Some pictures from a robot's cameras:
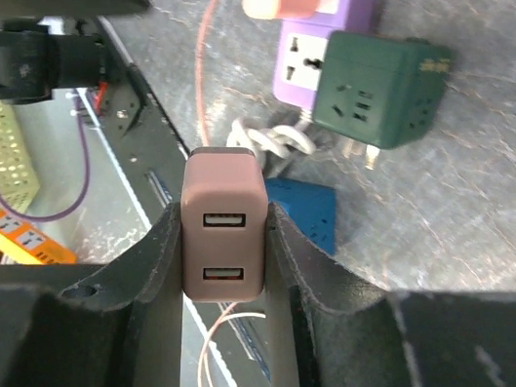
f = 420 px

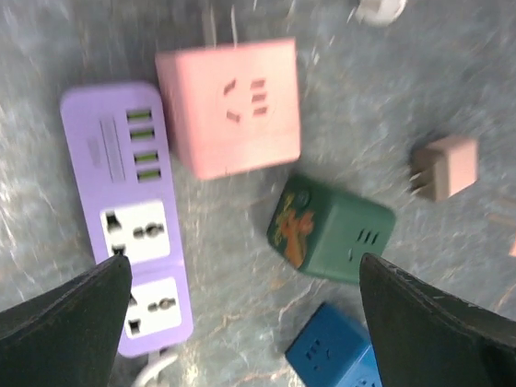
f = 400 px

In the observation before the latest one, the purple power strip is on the right.
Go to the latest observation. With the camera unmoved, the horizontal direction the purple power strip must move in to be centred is right.
